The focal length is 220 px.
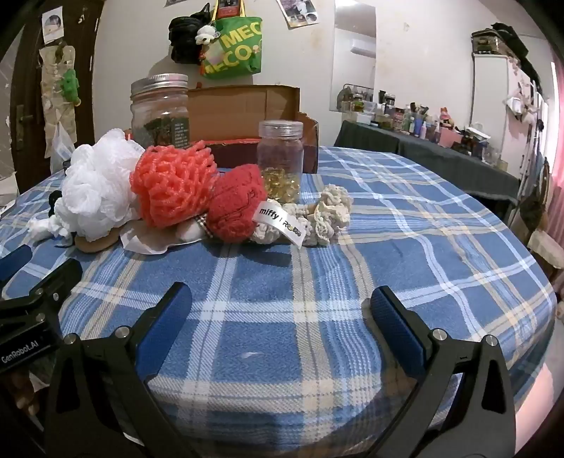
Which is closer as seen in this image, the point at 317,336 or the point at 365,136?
the point at 317,336

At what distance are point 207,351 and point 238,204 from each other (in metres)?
0.084

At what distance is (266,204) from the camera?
0.421 feet

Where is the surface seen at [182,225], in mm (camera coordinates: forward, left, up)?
(145, 70, -1)

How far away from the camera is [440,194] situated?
26.3 centimetres

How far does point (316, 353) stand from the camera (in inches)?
3.21

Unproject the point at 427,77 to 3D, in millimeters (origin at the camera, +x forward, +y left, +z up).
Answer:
(1050, -1092, 1094)

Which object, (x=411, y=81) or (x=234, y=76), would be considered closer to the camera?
(x=234, y=76)

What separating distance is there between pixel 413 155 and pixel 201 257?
849mm

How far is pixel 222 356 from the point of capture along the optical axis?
0.256 ft

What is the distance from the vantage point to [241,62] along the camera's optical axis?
2.940 feet

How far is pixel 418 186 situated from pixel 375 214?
0.163 meters

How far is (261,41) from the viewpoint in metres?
0.864

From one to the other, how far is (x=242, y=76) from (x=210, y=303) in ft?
4.509

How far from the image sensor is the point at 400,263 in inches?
5.26

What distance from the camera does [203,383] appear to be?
6.5cm

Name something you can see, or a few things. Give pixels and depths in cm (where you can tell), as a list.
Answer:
- small clear jar [280, 159]
- open cardboard box [247, 109]: 46.8 cm
- big lidded glass jar [160, 109]
- orange puff [173, 183]: 11.5 cm

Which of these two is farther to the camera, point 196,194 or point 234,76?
point 234,76
